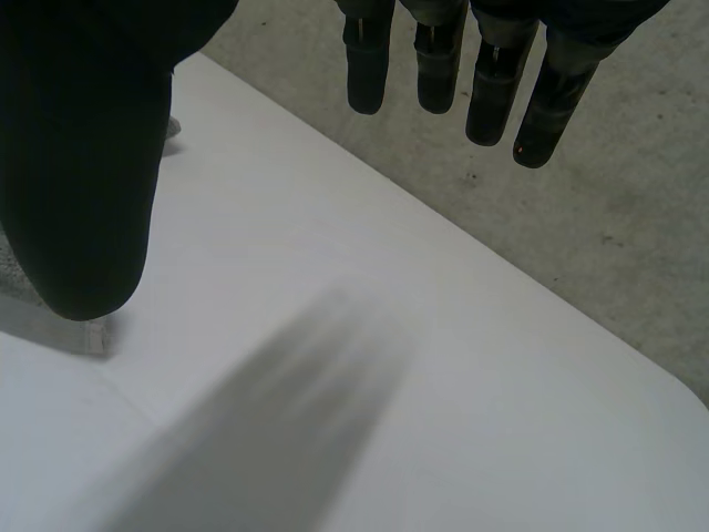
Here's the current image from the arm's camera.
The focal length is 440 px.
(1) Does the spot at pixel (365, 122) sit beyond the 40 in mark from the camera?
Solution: Nope
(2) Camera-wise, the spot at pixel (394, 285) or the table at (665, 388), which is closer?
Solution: The spot at pixel (394, 285)
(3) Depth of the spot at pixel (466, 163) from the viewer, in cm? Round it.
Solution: ~65 cm
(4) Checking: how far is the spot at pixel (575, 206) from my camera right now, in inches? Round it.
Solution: ~24 in
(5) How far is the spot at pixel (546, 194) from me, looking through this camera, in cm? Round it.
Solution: ~62 cm
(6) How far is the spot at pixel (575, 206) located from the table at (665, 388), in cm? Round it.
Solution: ~27 cm
